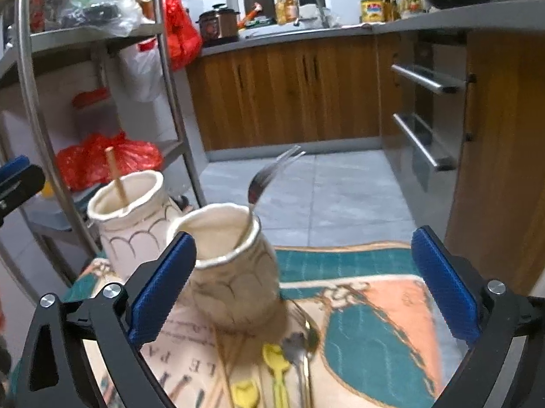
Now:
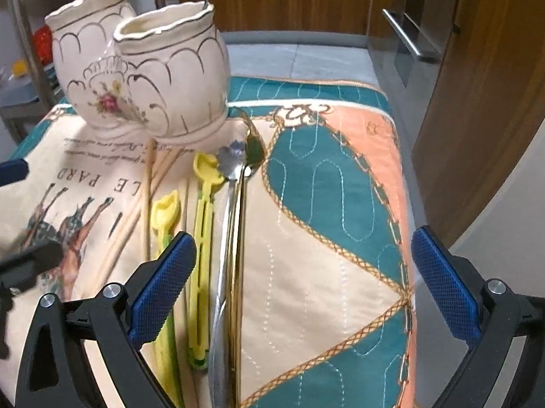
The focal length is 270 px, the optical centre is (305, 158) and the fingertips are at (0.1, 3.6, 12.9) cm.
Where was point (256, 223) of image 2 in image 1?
[323, 397]
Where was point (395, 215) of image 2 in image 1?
[430, 374]
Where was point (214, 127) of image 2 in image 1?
[271, 315]
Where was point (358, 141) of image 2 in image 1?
[396, 314]
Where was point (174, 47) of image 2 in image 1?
[234, 272]
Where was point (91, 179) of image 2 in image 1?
[162, 354]
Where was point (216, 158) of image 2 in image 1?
[281, 347]
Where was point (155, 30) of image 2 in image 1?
[216, 260]
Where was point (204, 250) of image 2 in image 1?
out of view
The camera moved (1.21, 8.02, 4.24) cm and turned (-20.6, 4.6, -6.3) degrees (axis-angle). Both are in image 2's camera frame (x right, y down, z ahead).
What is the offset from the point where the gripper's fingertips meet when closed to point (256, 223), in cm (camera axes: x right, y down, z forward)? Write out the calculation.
Match in image 1: (323, 397)
Lens distortion: too large to triangulate
Depth by eye ≈ 15.5 cm
Right of the camera ≈ -2.9 cm
Down from the camera ≈ 3.9 cm
Offset = (right, down, depth) - fingertips = (-2.9, 3.9, 15.5) - (0.1, 3.6, 12.9) = (-3.0, 0.3, 2.6) cm
Between the fingers? no
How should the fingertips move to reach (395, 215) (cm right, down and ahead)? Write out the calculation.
Match in image 1: (430, 374)
Lens distortion: too large to triangulate
Depth by eye ≈ 16.1 cm
Right of the camera ≈ 5.6 cm
Down from the camera ≈ 3.6 cm
Offset = (right, down, depth) - fingertips = (5.6, 3.6, 16.1) - (0.1, 3.6, 12.9) = (5.5, 0.0, 3.2) cm
Between the fingers? no
